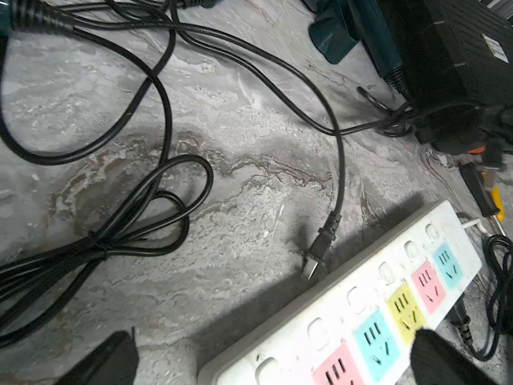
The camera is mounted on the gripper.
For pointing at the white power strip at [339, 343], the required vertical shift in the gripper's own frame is down.
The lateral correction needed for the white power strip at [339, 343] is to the right.
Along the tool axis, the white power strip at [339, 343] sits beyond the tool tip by 2.6 inches.
